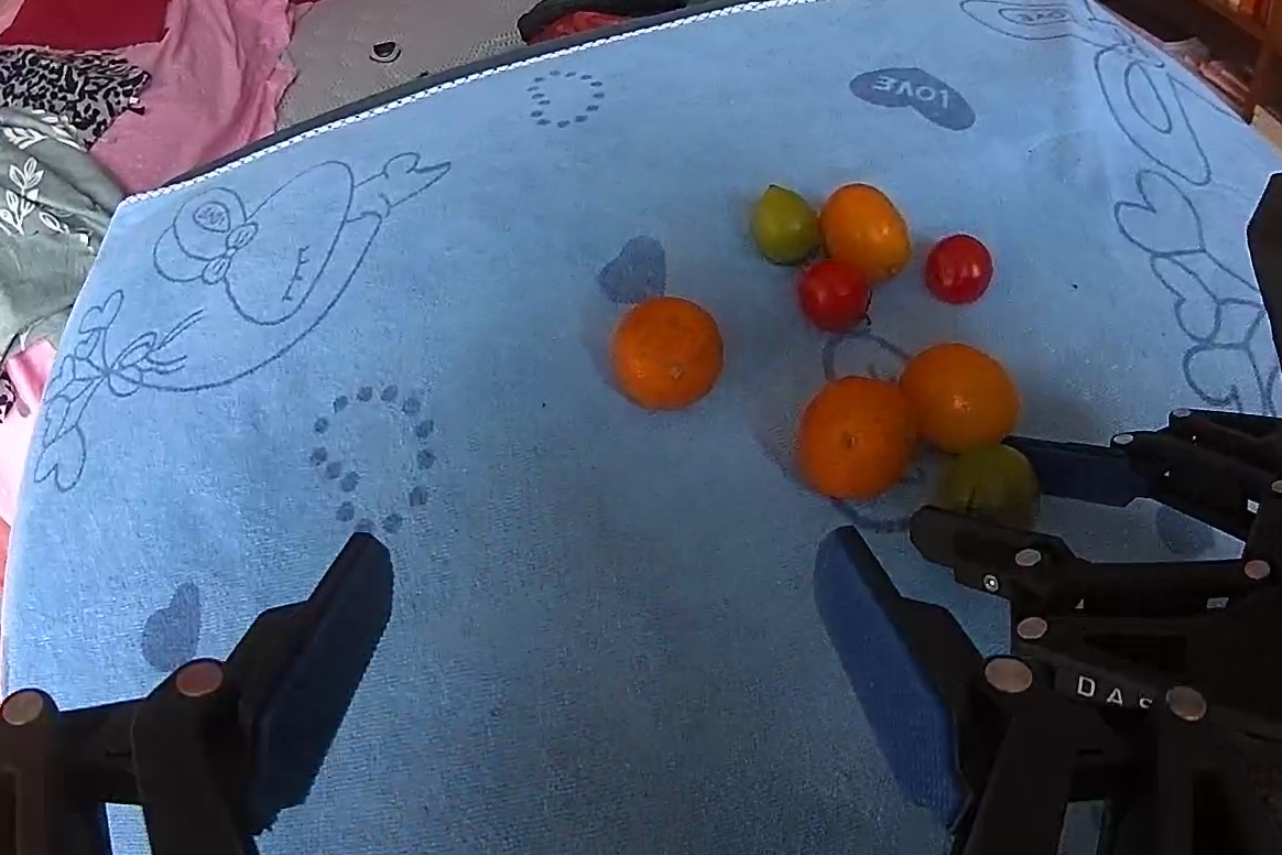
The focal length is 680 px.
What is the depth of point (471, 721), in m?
0.180
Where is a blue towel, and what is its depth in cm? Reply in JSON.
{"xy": [607, 813], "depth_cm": 15.9}
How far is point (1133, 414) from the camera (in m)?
0.209
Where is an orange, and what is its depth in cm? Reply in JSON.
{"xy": [667, 355], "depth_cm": 22.6}
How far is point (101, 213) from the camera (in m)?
0.713
